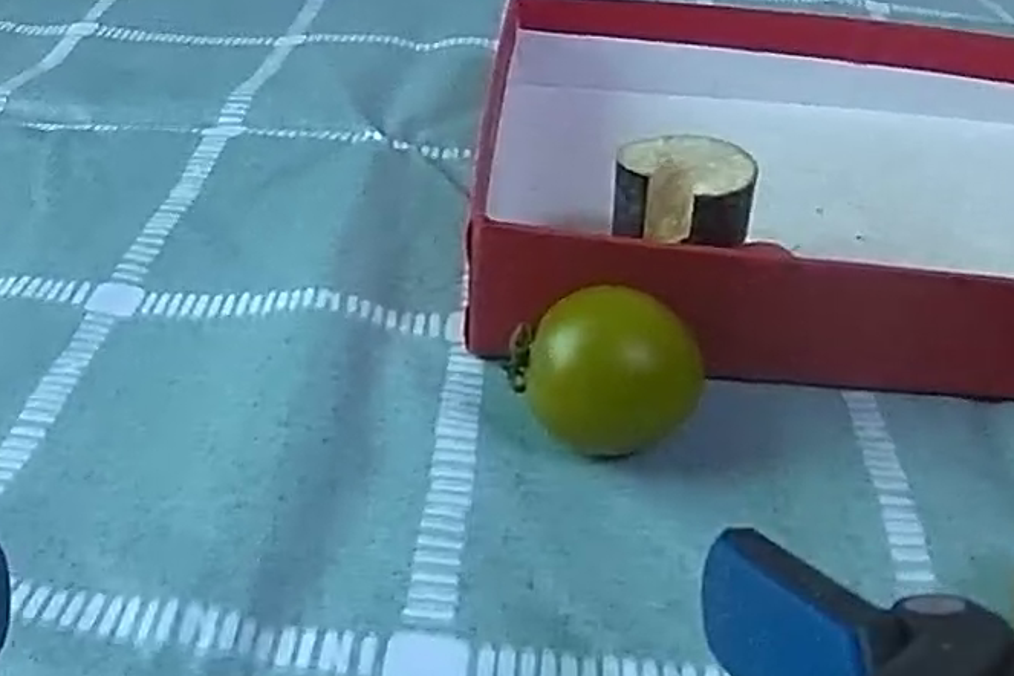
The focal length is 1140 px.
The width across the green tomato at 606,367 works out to 3.4 cm.
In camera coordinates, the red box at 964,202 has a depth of 32.6 cm.
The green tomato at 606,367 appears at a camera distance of 21.3 cm.
